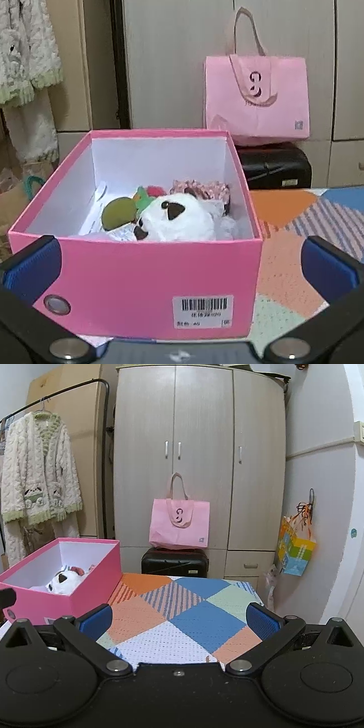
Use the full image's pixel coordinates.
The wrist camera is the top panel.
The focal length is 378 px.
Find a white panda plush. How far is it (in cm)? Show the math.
Position in the image: (177, 220)
Edges: (139, 217), (213, 217)
Size in the image = 213 − 139 = 74 px
Physical size ≈ 7.2 cm
Distance from the camera = focal length × physical size ÷ size in the image = 378 × 7.2 ÷ 74 = 36.8 cm
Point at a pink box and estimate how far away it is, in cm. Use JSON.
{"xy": [132, 283], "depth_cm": 28.2}
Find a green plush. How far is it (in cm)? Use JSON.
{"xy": [117, 213], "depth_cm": 46.2}
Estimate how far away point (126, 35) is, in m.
1.146
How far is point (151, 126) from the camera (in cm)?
124.1
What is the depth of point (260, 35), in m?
1.143
